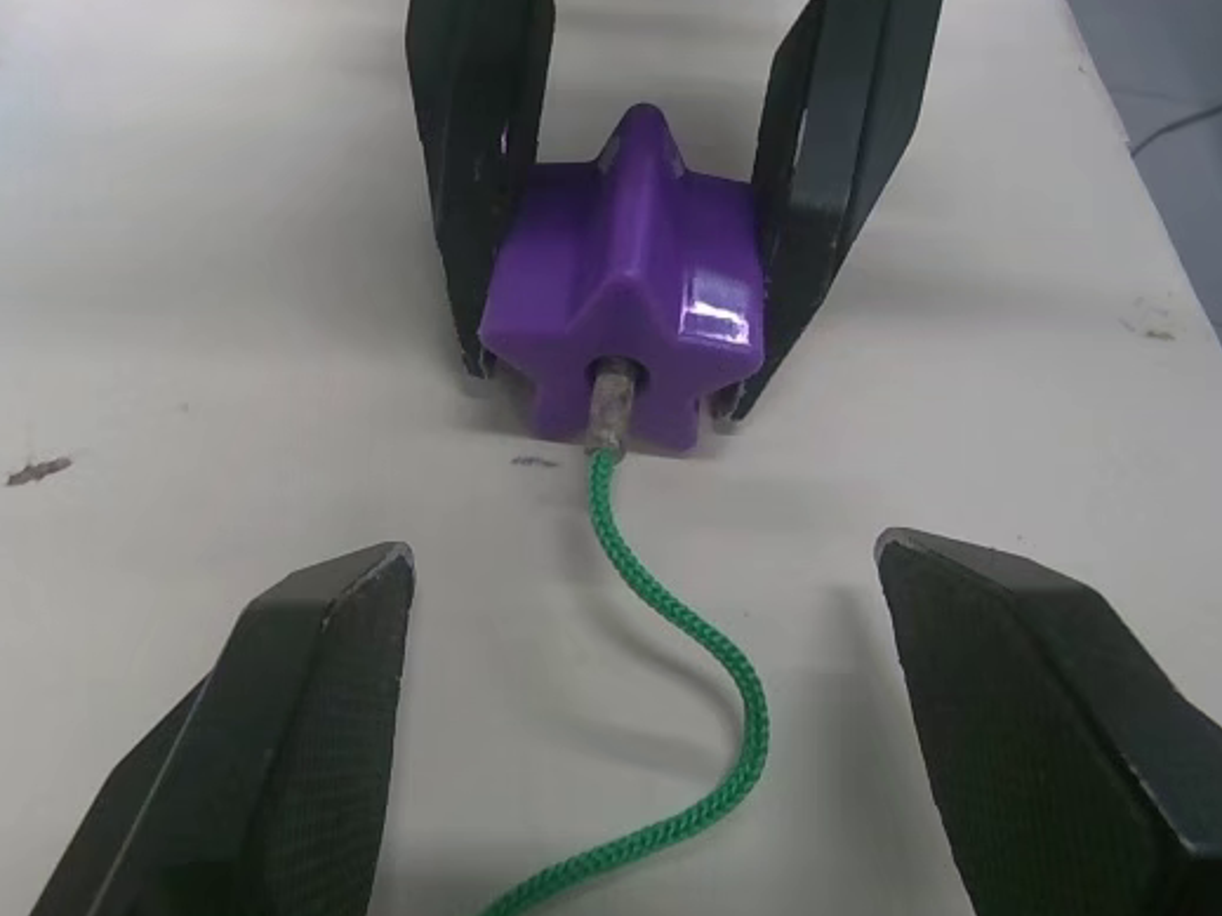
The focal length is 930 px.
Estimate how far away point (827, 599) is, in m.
0.110
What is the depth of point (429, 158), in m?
0.110
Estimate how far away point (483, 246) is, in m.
0.112
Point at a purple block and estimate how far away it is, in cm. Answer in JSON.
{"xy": [629, 250], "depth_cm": 10.1}
